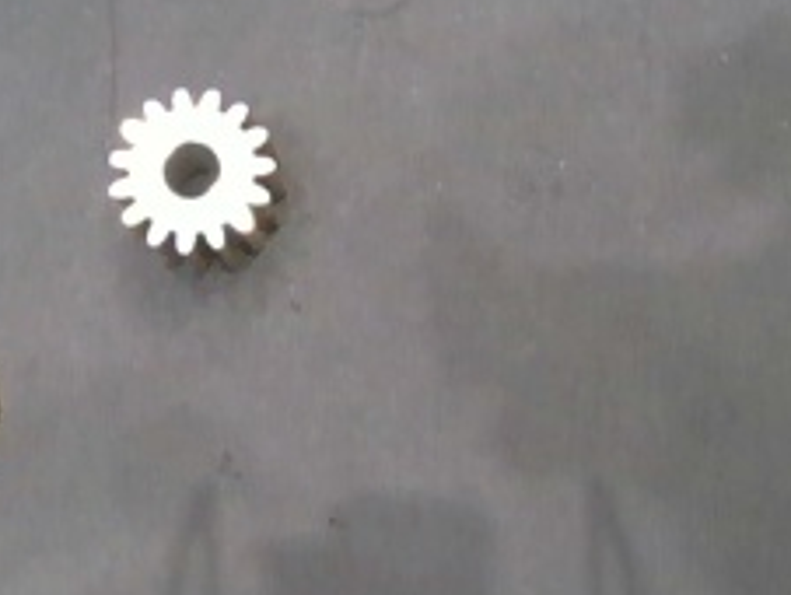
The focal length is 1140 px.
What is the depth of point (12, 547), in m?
0.310
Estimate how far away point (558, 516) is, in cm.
29.9
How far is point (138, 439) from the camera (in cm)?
30.8
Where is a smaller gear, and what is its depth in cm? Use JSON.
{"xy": [197, 162], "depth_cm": 29.3}
